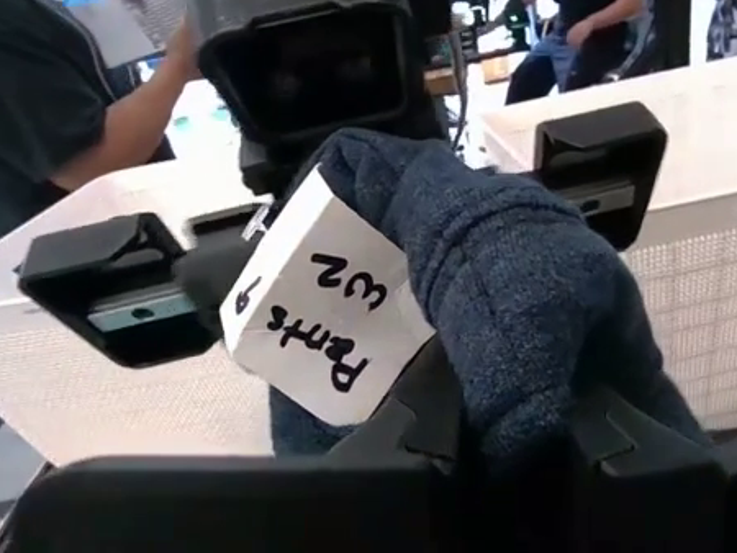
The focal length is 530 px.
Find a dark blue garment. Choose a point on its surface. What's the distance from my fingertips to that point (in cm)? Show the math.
Where the fingertips would meet: at (489, 356), depth ≈ 11.0 cm
Dark blue garment: at (524, 288), depth ≈ 7.8 cm
Ahead = object depth - fingertip depth = 7.8 - 11.0 = -3.2 cm
Right of the fingertips ≈ 0.2 cm
Down from the fingertips ≈ -1.5 cm
Total distance = sqrt(ahead^2 + right^2 + down^2) = sqrt((-3.2)^2 + 0.2^2 + (-1.5)^2) = 3.5 cm
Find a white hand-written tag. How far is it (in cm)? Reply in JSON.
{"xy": [328, 331], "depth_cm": 12.0}
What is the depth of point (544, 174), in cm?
16.1
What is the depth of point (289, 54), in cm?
13.1
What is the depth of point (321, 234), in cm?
11.0
